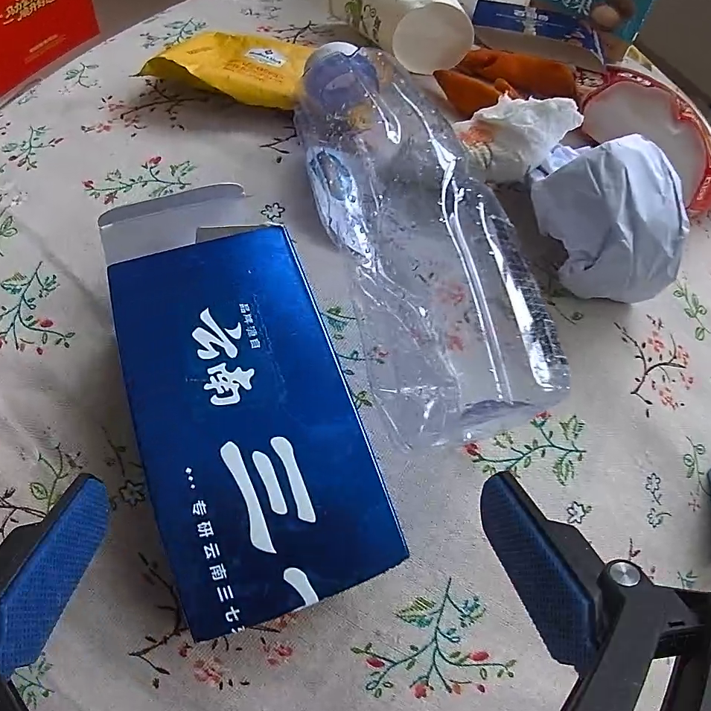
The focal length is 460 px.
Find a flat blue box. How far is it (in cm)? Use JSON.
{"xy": [253, 417], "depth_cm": 11.2}
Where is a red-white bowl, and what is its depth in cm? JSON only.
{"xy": [662, 134], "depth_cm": 18.0}
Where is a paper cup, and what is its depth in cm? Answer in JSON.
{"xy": [402, 11], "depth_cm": 19.5}
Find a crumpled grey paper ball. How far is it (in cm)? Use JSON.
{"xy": [618, 223], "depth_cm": 13.3}
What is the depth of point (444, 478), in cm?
14.7
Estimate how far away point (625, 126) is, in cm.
19.7
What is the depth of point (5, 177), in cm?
19.5
